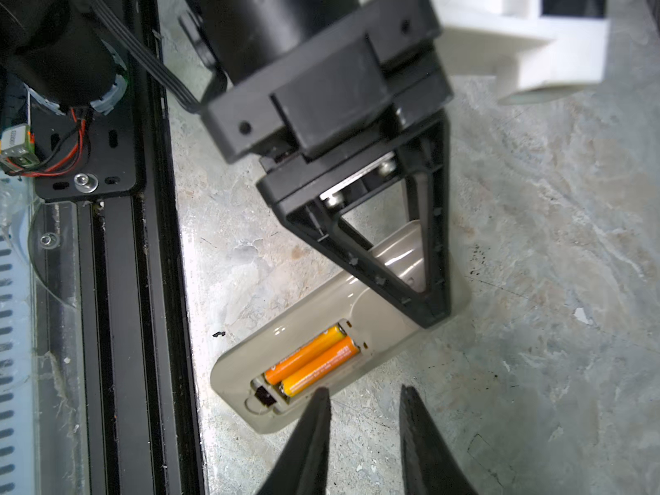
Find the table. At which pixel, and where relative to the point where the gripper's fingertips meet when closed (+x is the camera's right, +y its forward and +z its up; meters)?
(557, 257), offset (0.253, 0.199, 0.039)

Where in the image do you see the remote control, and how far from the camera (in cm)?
(235, 376), 14.0 cm

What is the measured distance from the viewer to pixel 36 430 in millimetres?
226

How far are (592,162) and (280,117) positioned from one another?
44.0cm

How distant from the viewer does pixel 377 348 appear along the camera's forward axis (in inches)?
5.07

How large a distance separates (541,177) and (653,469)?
32.2 centimetres

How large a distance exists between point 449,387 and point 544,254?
0.589ft

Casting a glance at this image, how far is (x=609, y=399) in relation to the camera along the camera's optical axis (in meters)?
0.270

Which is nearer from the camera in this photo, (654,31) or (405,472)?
(405,472)

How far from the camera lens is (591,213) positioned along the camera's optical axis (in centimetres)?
30.8

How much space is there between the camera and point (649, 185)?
1.066ft

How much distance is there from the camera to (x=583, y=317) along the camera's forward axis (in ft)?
0.931

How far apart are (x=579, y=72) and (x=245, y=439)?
298 mm

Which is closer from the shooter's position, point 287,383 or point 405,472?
point 405,472

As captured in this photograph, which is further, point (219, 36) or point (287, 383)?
point (287, 383)

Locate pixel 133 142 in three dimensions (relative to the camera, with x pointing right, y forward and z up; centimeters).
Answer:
(-16.7, 26.1, 8.5)

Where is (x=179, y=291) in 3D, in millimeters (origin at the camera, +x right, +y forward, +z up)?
(-125, 254, -35)

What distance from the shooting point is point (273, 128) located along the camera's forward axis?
0.233ft

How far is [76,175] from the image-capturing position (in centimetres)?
25.1
